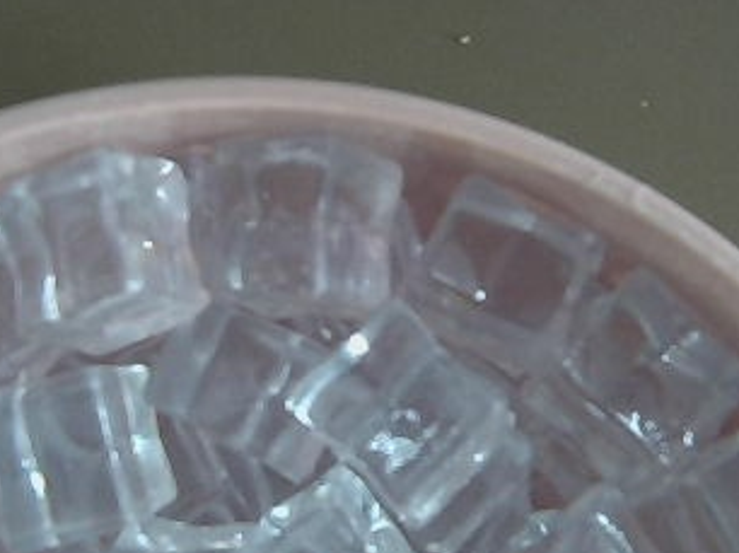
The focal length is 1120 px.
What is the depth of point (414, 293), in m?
0.162
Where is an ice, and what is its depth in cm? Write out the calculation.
Pixel: (71, 438)
Endpoints: (56, 374), (95, 536)
Apparent size = √((95 − 56)² + (536 − 374)²) = 167 px
Real size ≈ 2.5 cm
Depth = focal length × real size ÷ apparent size = 1120 × 2.5 ÷ 167 = 16.8 cm
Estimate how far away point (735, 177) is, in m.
0.234
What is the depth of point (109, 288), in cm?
15.5
